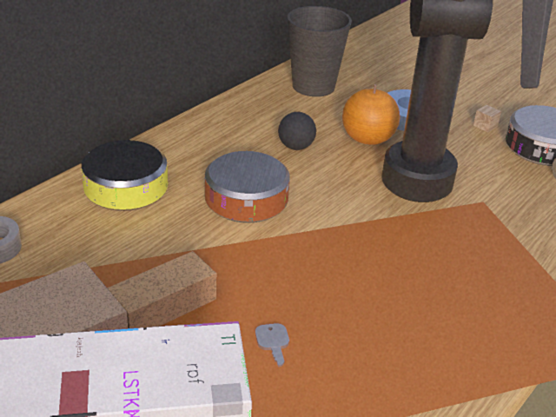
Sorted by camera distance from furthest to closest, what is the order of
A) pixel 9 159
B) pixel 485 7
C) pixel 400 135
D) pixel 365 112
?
pixel 9 159, pixel 400 135, pixel 365 112, pixel 485 7

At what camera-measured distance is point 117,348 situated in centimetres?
43.1

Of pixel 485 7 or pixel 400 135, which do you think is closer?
pixel 485 7

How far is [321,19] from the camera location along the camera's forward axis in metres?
1.014

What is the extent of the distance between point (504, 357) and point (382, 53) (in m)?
0.574

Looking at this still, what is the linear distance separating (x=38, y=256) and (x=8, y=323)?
5.29 inches

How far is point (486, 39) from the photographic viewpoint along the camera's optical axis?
1.182m

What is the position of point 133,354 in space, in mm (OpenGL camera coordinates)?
(-77, -77, -429)

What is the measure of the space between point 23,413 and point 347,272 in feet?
1.300

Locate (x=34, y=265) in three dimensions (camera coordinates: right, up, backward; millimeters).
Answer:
(-219, -51, -724)

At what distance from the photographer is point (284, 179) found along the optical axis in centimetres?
79.5

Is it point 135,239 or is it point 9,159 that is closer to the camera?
point 135,239

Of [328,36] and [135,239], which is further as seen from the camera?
[328,36]

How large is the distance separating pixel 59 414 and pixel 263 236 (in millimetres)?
400

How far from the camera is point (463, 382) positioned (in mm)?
638

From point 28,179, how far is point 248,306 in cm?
48.1

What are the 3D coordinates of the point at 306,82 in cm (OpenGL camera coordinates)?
(3.5, 15.6, -99.8)

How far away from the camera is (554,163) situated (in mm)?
885

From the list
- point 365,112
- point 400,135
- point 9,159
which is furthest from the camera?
point 9,159

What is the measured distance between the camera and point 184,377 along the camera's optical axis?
0.417 metres

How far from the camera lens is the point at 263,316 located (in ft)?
2.252

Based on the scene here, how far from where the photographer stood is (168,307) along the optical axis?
665 mm

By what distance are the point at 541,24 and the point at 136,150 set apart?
0.475 meters
